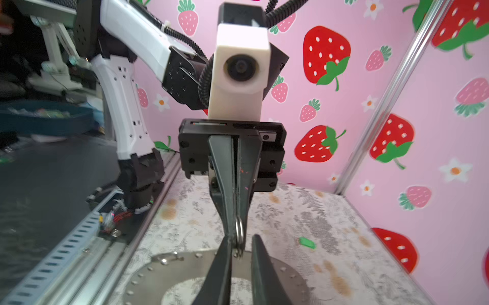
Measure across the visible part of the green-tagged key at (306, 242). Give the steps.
True size ≈ 4.9 cm
Edge pixels: (298, 239), (315, 246)
Size in the image = sqrt((315 - 298)^2 + (246 - 239)^2) = 18 px
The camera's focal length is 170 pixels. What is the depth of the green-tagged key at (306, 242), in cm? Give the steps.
Depth = focal length * true size / size in the image = 170 * 4.9 / 18 = 46.3 cm
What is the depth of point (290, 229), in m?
0.520
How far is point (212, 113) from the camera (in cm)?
16.6
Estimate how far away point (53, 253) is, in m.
0.315
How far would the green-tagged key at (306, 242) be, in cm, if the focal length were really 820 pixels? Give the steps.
Depth = focal length * true size / size in the image = 820 * 4.9 / 18 = 223.2 cm
